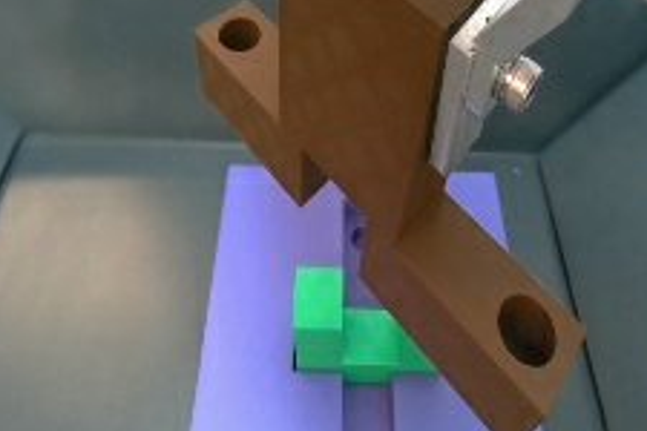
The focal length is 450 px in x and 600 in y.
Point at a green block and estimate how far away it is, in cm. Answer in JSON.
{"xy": [320, 291], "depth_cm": 27.5}
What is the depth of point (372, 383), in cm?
32.4
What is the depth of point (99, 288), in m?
0.381
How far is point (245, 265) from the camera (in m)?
0.340
